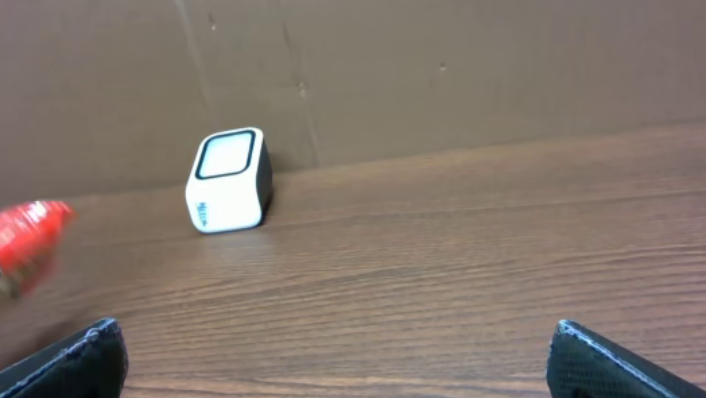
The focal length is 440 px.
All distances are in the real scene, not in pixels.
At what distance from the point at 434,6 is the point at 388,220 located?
273 millimetres

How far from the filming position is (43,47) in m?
0.63

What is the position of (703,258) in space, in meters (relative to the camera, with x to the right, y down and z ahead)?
(0.277, 0.047, 0.356)

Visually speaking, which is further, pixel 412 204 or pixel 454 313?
pixel 412 204

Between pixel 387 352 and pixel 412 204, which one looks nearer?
pixel 387 352

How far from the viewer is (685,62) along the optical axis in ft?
1.75

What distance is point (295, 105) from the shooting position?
2.038ft

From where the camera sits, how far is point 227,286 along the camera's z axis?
0.43 metres

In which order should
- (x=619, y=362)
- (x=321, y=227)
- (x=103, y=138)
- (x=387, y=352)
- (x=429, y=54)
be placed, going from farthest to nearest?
(x=103, y=138)
(x=429, y=54)
(x=321, y=227)
(x=387, y=352)
(x=619, y=362)

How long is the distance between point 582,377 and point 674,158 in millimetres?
522

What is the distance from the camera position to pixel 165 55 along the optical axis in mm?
609

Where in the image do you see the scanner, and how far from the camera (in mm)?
(228, 181), 513 mm

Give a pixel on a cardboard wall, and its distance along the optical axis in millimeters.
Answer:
[447,35], 551 millimeters

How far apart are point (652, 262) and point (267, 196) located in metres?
0.41

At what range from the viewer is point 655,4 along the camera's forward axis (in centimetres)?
50.6

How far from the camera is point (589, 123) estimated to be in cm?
58.1

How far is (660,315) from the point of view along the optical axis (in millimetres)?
315

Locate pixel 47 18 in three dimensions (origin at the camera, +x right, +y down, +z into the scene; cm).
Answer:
(-44.5, -26.3, 60.3)

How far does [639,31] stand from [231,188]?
20.38 inches
